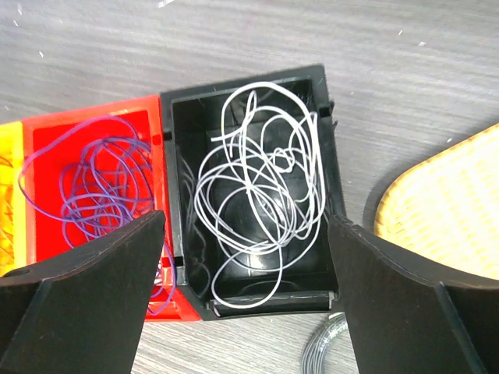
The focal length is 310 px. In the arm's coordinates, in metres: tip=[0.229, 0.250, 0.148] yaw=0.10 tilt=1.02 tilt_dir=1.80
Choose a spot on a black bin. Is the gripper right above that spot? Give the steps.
Black bin: at (191, 111)
Spot straight below the gripper: (275, 225)
Error right in the image ≈ -0.058 m
Error up in the image ≈ 0.086 m
Image right, in the arm's axes = (cos(yaw), sin(yaw)) = (cos(0.10), sin(0.10)) = (0.995, 0.100)
Image up, in the arm's axes = (-sin(yaw), cos(yaw)) = (-0.100, 0.995)
Move = error right × image right + error up × image up = -0.058 × (0.995, 0.100) + 0.086 × (-0.100, 0.995) = (-0.066, 0.080) m
Goal = tip + move = (0.229, 0.250) + (-0.066, 0.080) = (0.163, 0.330) m
Distance to move = √((-0.066)² + 0.080²) = 0.104 m
Lined up (within 0.02 m)? 0.104 ≥ 0.02, so no
